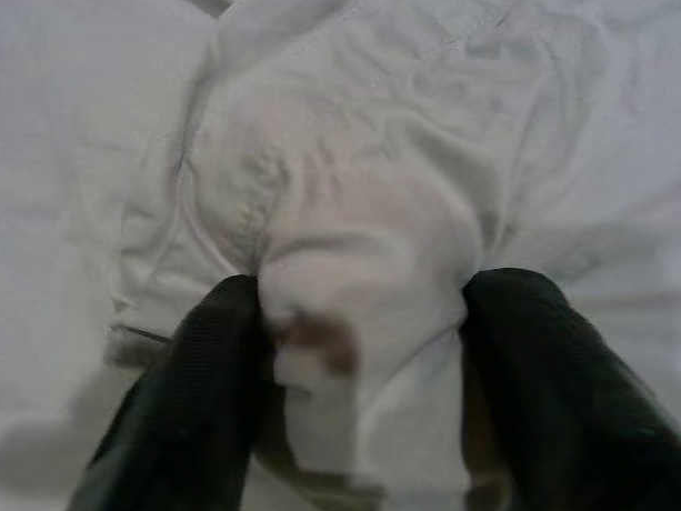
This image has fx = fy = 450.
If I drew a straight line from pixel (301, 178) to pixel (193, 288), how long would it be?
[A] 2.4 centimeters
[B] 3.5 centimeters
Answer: [B]
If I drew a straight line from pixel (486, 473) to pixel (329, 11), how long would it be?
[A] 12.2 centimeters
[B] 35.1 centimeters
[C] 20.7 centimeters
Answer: [A]
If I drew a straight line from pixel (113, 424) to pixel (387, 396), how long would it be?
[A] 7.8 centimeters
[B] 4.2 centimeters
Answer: [B]
